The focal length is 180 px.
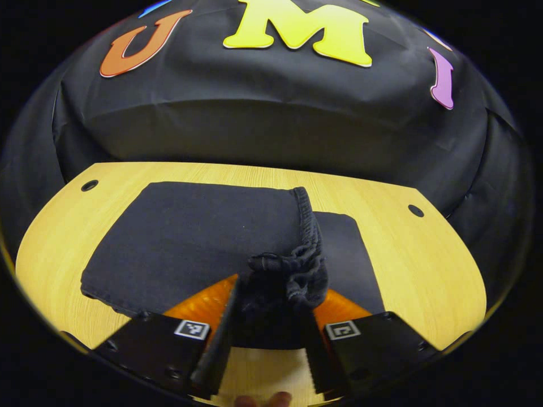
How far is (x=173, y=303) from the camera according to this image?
12.7 cm

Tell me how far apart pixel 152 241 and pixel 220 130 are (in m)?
0.311

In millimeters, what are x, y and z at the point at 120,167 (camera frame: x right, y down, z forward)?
(-419, -116, 364)

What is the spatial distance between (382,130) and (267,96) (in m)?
0.303

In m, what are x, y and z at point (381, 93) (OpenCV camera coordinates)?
(0.267, -0.307, 0.301)

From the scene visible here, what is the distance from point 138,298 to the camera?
0.395ft

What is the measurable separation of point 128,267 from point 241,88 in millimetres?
412

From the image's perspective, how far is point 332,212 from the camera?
0.954 ft

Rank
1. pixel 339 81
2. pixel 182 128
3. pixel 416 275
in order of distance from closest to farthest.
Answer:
pixel 416 275 < pixel 339 81 < pixel 182 128

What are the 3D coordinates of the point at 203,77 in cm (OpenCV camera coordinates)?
(-15.2, -32.2, 28.8)

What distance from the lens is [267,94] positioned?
325 mm

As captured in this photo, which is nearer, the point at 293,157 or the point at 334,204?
the point at 334,204

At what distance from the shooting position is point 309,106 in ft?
1.124

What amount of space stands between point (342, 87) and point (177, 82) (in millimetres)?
378

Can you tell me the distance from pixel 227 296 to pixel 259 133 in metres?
0.381

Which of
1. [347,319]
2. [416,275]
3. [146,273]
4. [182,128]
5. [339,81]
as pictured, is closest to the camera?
[347,319]

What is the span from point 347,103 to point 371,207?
0.274 m

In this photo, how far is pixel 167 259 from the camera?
0.569ft

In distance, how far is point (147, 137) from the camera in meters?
0.366

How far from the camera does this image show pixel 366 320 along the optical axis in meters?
0.064

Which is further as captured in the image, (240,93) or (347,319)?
(240,93)

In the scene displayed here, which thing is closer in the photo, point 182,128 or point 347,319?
point 347,319

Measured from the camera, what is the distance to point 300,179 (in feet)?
1.323
